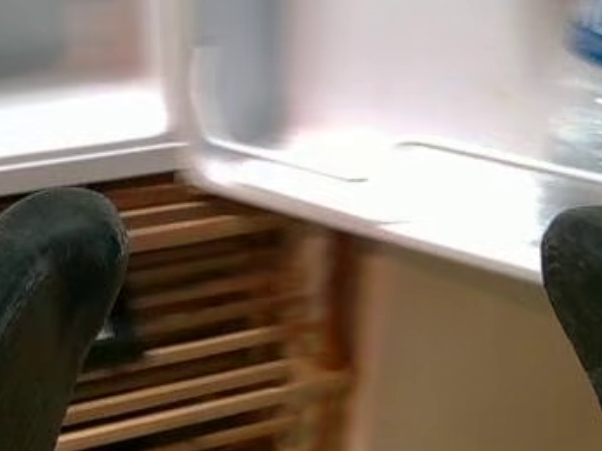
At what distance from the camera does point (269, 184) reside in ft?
1.32

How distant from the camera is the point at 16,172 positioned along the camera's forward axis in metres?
0.48

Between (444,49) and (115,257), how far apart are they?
32.3 centimetres

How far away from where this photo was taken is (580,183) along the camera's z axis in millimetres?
332

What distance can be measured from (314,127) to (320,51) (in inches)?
1.80

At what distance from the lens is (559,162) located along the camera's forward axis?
1.146 ft

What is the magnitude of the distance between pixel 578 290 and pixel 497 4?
11.76 inches

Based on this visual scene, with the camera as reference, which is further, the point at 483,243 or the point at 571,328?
the point at 483,243

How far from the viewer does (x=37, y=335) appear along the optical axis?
73mm

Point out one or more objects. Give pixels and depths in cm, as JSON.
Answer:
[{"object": "fridge door shelf", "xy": [444, 198], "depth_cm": 37.7}]

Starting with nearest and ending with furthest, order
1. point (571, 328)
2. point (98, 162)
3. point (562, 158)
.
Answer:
1. point (571, 328)
2. point (562, 158)
3. point (98, 162)

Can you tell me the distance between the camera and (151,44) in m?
0.65

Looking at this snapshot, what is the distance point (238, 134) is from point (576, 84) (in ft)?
0.63

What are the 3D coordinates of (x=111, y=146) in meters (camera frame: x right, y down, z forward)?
(-0.140, -0.059, 0.516)

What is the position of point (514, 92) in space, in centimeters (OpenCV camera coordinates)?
(11.4, -7.1, 37.6)

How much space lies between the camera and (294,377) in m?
0.70

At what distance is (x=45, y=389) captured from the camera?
78mm

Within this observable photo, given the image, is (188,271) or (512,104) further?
(188,271)
